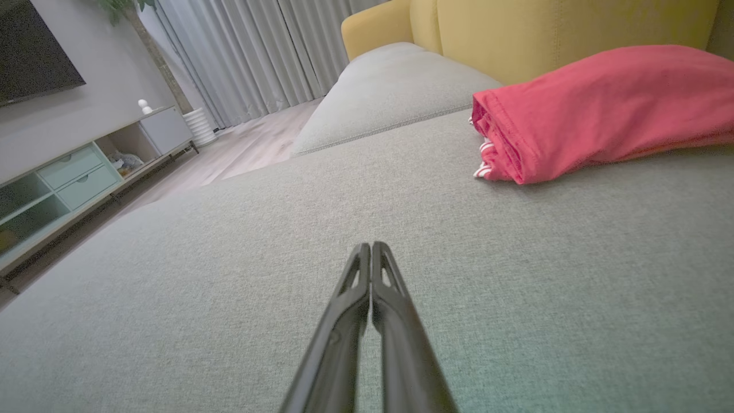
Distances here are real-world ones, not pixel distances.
Point x=164, y=97 lies at a distance from point x=320, y=39 of about 6 feet.
Point x=164, y=97 lies at roughly 10 feet from the camera.
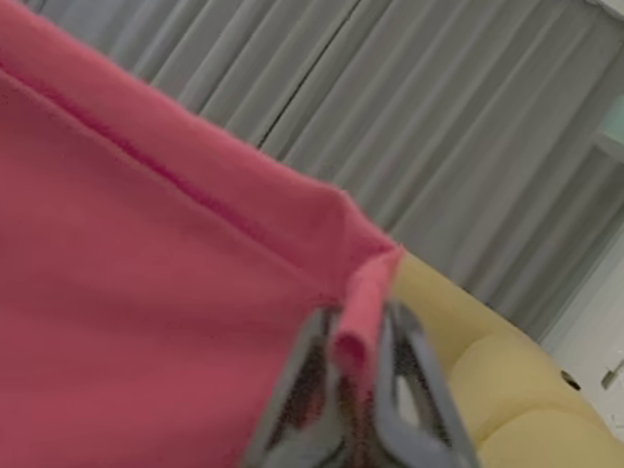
Point x=566, y=139 lies at a distance from point x=484, y=365 of about 6 feet.
Point x=353, y=15 lies at roughly 12 feet from the camera.
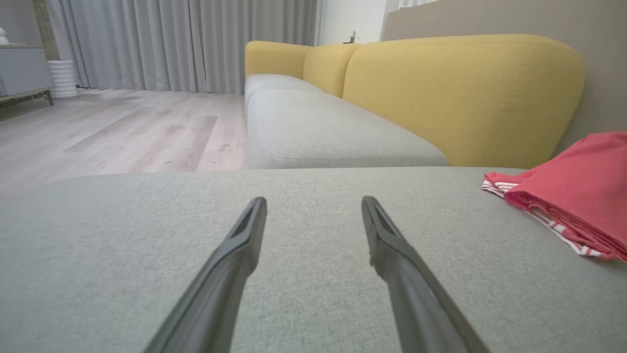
Point x=226, y=97 lies at a distance from point x=458, y=238 of about 11 feet.
Point x=226, y=97 lies at roughly 10 feet from the camera.
